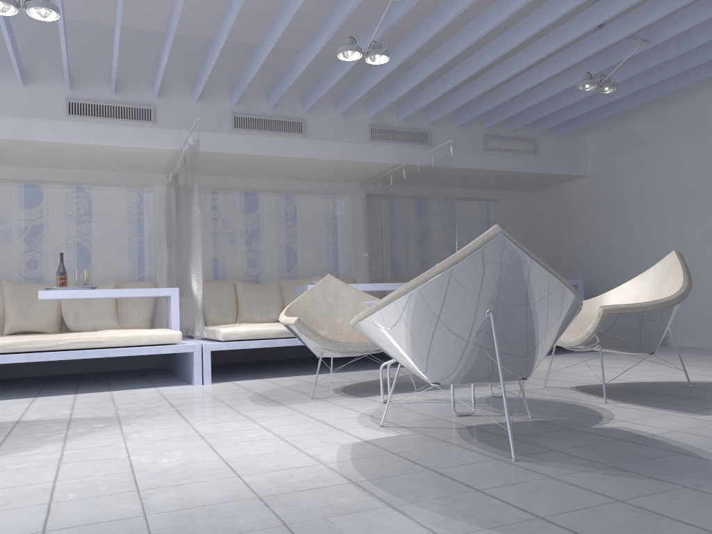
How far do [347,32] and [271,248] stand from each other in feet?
8.29

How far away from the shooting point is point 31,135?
508 centimetres

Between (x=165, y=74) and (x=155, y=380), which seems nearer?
(x=155, y=380)

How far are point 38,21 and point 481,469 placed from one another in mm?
5236

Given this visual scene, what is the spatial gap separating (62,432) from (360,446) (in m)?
1.44

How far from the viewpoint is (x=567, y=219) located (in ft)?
25.5

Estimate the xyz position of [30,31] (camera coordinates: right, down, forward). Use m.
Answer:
(-2.72, -1.96, 5.14)

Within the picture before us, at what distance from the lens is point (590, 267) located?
7415mm

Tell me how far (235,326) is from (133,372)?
4.85ft

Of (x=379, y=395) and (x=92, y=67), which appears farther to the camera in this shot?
(x=92, y=67)

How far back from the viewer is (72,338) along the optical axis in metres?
4.18

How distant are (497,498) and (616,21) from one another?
4259mm

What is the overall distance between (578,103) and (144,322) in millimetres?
4986

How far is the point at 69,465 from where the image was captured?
6.98 feet

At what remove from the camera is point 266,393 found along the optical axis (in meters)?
3.84

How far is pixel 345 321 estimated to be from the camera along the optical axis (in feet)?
13.5

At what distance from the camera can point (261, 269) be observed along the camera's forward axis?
22.9 feet

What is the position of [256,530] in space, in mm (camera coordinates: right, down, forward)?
(-229, 603, 1413)

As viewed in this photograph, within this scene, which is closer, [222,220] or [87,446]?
[87,446]

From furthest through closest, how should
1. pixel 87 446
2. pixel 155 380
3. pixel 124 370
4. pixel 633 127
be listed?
pixel 633 127
pixel 124 370
pixel 155 380
pixel 87 446

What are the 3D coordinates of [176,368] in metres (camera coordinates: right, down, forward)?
(-1.58, 0.89, 5.43)

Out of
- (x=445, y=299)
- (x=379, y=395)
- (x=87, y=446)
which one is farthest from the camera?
(x=379, y=395)

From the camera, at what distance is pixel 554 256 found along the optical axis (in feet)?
26.2
